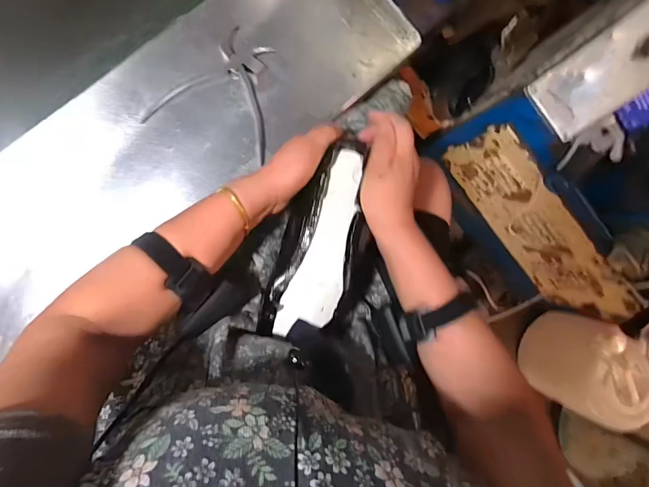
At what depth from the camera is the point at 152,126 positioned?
496mm

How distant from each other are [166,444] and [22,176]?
0.416 meters

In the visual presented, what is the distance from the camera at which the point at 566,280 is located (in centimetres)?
102.4

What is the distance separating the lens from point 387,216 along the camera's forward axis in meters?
0.396

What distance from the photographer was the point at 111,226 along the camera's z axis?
492 millimetres

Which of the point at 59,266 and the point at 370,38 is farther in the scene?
the point at 370,38

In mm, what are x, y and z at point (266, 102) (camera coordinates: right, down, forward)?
(-80, -193, 522)

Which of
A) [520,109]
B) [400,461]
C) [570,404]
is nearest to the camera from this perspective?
[400,461]

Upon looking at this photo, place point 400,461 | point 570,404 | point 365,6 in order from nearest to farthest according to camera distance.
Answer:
point 400,461 < point 365,6 < point 570,404

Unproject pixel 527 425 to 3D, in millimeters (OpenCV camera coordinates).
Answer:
(184, 165, 348)

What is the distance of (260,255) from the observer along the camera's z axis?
457 mm

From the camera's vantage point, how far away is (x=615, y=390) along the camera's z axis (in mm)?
1177

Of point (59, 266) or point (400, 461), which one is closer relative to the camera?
point (400, 461)

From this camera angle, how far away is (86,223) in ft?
1.580

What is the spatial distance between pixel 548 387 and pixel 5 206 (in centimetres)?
157.6

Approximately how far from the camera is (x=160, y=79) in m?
0.493

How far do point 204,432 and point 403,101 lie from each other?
518 mm

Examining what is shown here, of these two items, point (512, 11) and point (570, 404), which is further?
point (570, 404)

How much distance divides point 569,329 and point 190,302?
1.291 metres

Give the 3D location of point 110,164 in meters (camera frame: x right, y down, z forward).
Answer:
(-0.272, -0.100, 0.482)

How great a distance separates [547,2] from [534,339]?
1.071 meters

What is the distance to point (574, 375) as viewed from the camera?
4.149ft

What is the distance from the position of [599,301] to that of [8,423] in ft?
3.817
